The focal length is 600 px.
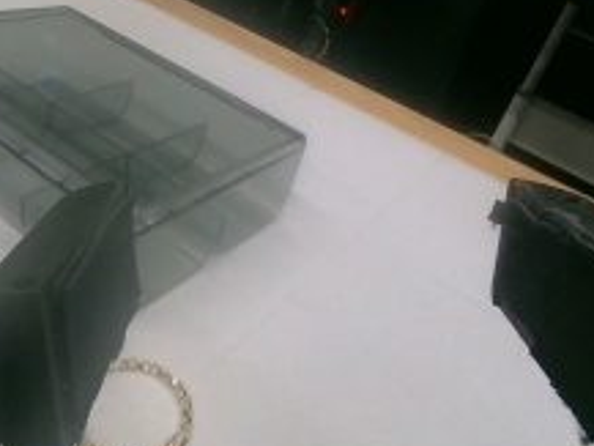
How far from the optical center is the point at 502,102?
1.647 metres

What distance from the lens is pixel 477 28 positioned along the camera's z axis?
5.184 feet

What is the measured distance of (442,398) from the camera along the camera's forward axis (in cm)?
25.1

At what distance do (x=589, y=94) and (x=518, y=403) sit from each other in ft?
4.870

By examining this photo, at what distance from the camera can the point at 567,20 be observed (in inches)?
57.87

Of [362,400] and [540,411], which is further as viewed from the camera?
[540,411]

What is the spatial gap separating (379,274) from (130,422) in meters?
0.150

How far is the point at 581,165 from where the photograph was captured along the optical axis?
1.618 metres

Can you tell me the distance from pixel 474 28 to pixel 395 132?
4.194ft

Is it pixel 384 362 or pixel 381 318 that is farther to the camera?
pixel 381 318

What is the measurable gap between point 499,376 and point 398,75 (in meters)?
1.706

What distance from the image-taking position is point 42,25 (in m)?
0.343

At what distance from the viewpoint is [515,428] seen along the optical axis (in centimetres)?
24.9

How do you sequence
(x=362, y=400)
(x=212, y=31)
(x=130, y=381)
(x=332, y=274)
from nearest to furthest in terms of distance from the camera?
(x=130, y=381), (x=362, y=400), (x=332, y=274), (x=212, y=31)

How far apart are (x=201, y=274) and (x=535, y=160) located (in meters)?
1.592

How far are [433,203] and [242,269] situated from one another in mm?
155

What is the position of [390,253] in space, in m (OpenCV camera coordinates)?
(0.050, 0.016, 0.325)

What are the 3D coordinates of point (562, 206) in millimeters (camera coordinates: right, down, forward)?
(38, -2, 87)

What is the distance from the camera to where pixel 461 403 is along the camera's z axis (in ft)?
0.826

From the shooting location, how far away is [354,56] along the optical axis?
207.3 cm

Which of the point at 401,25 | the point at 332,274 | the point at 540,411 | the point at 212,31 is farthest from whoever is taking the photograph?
the point at 401,25

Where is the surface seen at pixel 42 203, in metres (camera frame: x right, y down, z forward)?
(-0.101, -0.008, 0.232)

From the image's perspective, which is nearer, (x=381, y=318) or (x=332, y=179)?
(x=381, y=318)
